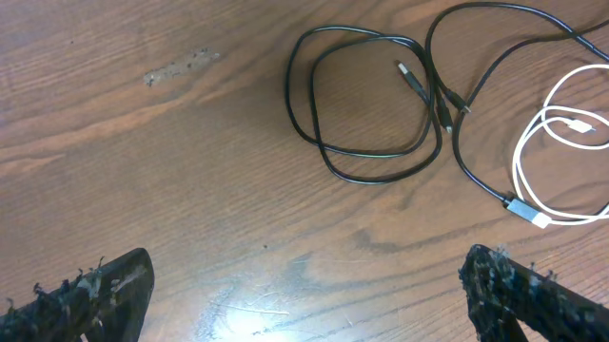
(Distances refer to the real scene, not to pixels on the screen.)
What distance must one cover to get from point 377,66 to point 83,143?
0.312 meters

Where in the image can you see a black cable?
(335, 171)

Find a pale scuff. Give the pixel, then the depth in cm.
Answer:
(176, 65), 32.2 cm

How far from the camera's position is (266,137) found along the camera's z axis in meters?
0.313

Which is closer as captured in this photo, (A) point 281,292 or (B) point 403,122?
(A) point 281,292

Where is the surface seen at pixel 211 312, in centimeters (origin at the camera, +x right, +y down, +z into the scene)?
(-8.4, 13.3, 28.6)

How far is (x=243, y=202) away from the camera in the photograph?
0.992 ft

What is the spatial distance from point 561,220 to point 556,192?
2.9 cm

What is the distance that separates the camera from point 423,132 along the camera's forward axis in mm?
316

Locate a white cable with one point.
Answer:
[516, 166]

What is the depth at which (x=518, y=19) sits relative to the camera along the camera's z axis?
0.341 metres

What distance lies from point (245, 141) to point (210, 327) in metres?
0.180

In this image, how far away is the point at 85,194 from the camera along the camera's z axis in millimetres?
300

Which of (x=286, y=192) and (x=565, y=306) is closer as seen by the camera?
(x=565, y=306)

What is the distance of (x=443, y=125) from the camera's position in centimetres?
31.7

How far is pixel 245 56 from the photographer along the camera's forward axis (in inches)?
12.81

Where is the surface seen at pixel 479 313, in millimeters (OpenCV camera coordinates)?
(50, 41, 87)

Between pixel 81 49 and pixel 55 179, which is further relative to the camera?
pixel 81 49

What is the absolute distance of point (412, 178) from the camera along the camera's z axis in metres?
0.311

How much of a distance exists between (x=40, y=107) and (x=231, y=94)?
0.195 m
